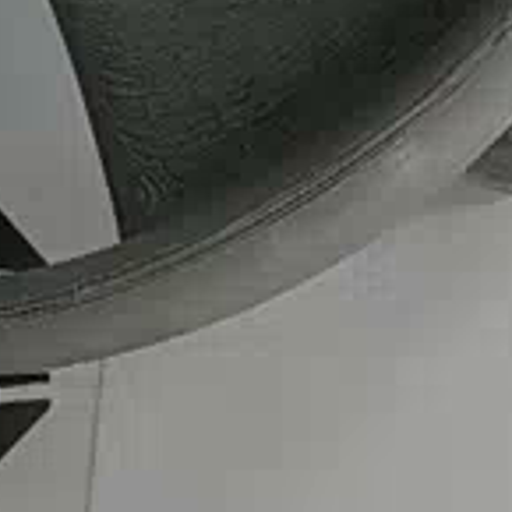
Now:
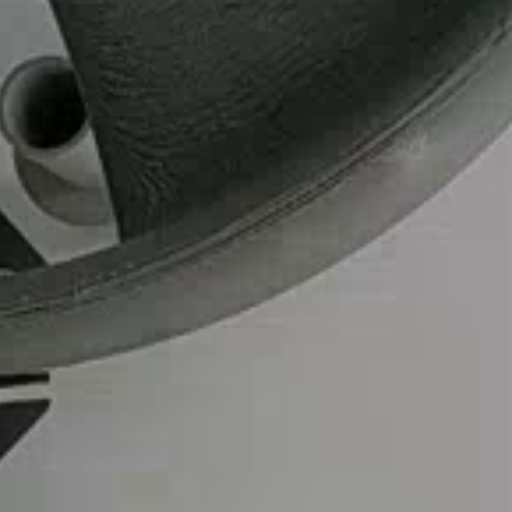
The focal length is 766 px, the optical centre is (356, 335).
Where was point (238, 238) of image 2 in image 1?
moved
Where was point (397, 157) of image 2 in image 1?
moved
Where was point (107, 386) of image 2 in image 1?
[461, 350]
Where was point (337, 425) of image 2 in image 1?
out of view
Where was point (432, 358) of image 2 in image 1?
out of view
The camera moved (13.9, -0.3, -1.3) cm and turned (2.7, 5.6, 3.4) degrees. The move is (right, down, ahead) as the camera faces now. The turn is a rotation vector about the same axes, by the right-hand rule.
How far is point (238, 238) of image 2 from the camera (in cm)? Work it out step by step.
Match in image 1: it moved, so can't triangulate
Estimated depth ≈ 10.9 cm
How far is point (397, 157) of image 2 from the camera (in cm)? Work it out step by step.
Match in image 1: it moved, so can't triangulate
Estimated depth ≈ 10.9 cm
